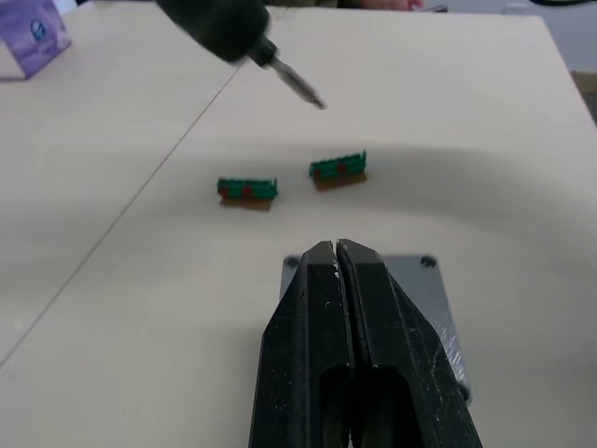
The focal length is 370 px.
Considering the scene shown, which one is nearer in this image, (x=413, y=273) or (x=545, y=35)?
(x=413, y=273)

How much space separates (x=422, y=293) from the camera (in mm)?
168

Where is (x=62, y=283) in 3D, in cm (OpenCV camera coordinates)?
(-16.2, 4.3, 25.4)

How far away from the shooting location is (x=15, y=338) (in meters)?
0.228

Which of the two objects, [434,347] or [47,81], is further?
[47,81]

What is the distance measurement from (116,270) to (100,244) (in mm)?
32

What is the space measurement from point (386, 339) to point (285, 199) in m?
0.242

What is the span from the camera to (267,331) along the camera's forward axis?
0.216 ft

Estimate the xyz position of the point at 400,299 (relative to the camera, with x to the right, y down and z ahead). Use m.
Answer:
(0.019, 0.014, 0.069)

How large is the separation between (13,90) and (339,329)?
0.573m

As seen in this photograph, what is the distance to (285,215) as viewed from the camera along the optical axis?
11.23 inches

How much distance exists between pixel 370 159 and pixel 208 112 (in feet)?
0.605

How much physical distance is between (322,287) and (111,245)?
0.823 ft

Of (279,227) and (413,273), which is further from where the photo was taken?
(279,227)

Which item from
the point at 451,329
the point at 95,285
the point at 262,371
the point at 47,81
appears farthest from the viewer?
the point at 47,81

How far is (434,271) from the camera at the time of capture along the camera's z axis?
0.175 metres

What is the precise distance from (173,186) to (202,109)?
0.122 m

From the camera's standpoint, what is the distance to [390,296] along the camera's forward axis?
0.067 metres

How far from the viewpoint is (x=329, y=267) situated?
7.4 cm

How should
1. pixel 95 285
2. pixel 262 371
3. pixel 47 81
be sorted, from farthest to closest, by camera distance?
1. pixel 47 81
2. pixel 95 285
3. pixel 262 371

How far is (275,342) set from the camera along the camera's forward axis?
0.206 ft

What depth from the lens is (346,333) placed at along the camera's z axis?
61 millimetres

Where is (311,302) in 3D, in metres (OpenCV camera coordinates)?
(0.002, 0.014, 0.066)
